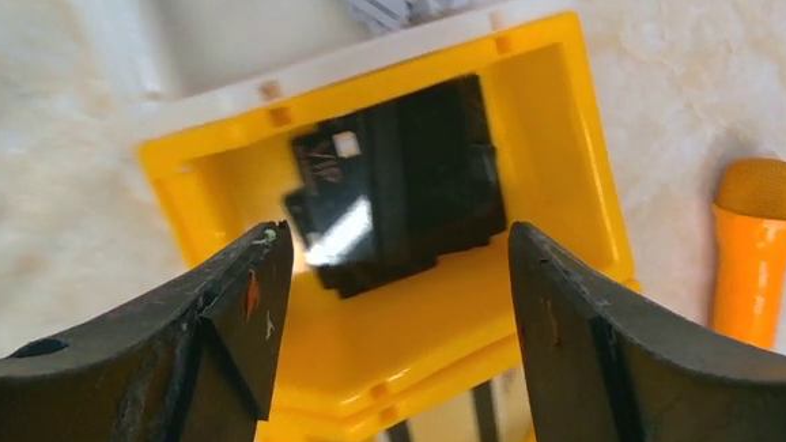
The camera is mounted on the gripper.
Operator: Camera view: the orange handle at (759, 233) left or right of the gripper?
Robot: Right
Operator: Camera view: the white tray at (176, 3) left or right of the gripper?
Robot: Left
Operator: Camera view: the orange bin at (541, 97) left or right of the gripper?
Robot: Right
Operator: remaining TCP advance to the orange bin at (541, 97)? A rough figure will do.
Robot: Approx. 11 centimetres
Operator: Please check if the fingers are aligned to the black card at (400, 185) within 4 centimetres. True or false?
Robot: False
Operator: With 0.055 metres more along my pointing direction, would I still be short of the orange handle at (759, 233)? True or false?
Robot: True
